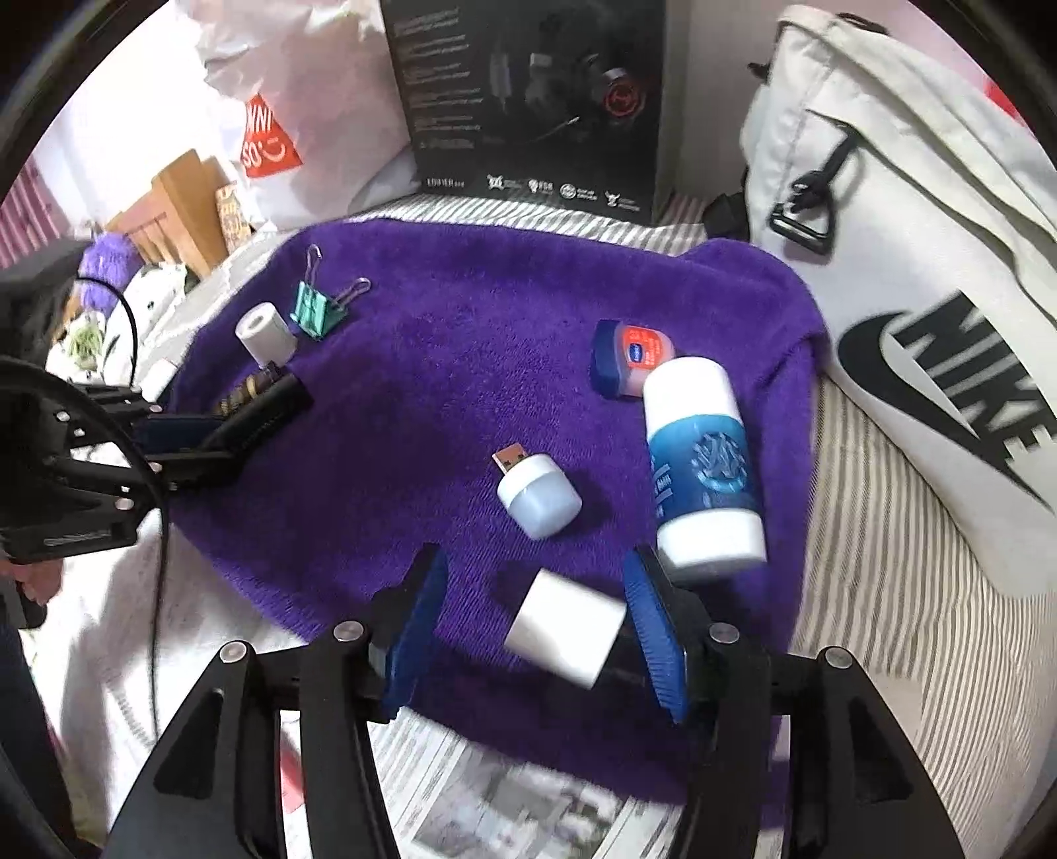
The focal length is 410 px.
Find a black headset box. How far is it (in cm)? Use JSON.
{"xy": [529, 100], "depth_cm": 20.1}
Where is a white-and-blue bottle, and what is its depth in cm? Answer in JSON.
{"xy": [704, 463], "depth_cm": 11.8}
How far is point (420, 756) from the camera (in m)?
0.111
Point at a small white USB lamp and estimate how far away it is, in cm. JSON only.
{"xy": [539, 493], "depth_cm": 13.2}
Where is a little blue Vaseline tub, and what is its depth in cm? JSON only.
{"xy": [628, 357], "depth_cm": 16.1}
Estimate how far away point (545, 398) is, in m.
0.178
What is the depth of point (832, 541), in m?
0.137
